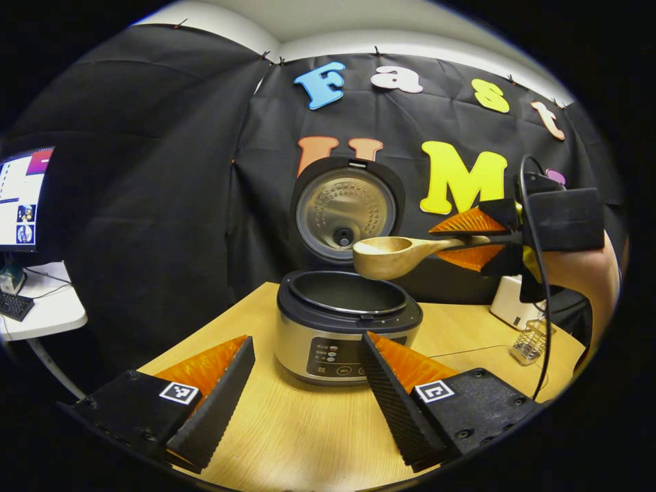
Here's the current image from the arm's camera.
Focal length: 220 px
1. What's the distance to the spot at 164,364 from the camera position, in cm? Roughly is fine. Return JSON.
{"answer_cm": 20}
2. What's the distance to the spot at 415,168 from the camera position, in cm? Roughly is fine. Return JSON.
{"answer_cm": 63}
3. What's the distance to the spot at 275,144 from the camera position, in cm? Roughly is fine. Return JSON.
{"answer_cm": 73}
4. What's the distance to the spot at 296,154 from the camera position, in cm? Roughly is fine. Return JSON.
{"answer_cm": 72}
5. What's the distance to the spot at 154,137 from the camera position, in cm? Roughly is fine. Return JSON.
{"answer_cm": 47}
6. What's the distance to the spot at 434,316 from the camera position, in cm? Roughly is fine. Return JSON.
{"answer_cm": 56}
